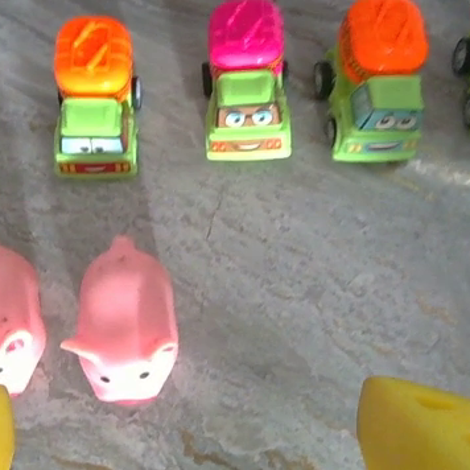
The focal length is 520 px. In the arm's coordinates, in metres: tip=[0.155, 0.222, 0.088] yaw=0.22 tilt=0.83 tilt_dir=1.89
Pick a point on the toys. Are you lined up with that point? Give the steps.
Toys: pixel (122, 320)
Where the gripper would land if it went straight down: (211, 412)
Gap right in the picture ≈ -0.023 m
Gap up in the picture ≈ 0.026 m
Picture right, in the arm's axes = (cos(yaw), sin(yaw)) = (cos(0.22), sin(0.22)) = (0.976, 0.218)
Picture up, in the arm's axes = (-sin(yaw), cos(yaw)) = (-0.218, 0.976)
Move = gap right × picture right + gap up × picture up = -0.023 × (0.976, 0.218) + 0.026 × (-0.218, 0.976) = (-0.028, 0.020) m
Goal = tip + move = (0.155, 0.222) + (-0.028, 0.020) = (0.127, 0.242) m
Distance to move = √((-0.028)² + 0.020²) = 0.034 m
Lined up (within 0.02 m)? 0.034 ≥ 0.02, so no
